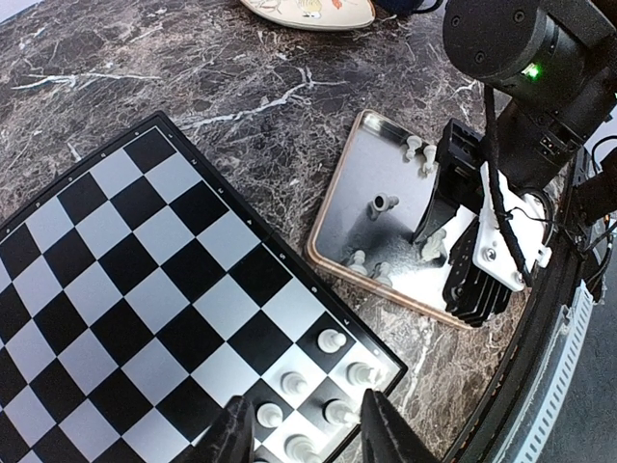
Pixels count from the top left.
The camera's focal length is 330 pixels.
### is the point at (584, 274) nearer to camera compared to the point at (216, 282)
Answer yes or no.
No

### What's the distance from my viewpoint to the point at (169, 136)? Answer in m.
0.238

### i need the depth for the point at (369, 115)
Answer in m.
0.312

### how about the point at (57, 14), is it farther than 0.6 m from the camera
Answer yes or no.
No

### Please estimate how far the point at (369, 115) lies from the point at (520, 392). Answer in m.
0.321

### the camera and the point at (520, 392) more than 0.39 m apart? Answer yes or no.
No

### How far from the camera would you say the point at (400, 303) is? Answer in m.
0.253

